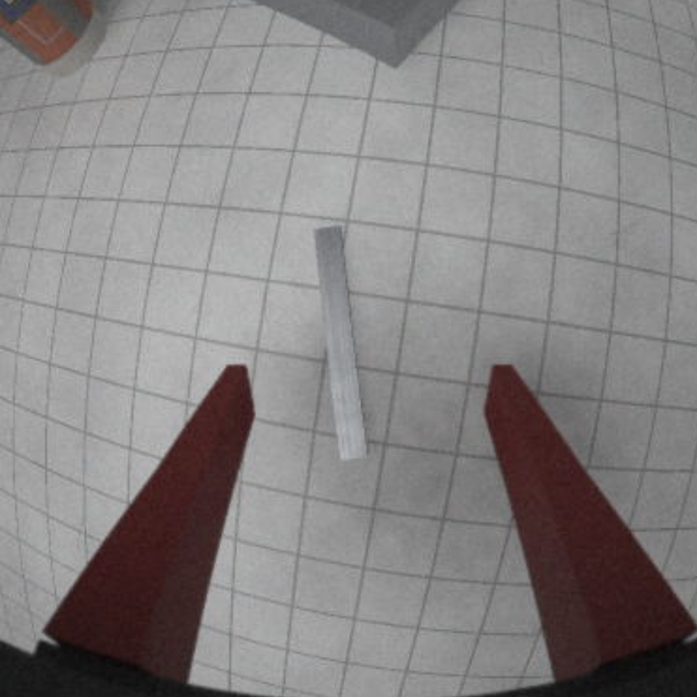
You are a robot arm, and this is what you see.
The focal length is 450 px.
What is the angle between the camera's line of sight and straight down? ~8 deg
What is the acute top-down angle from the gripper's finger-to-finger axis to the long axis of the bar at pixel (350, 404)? ~83 deg
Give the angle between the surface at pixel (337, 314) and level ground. ~0 deg
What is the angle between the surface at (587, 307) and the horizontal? ~0 deg
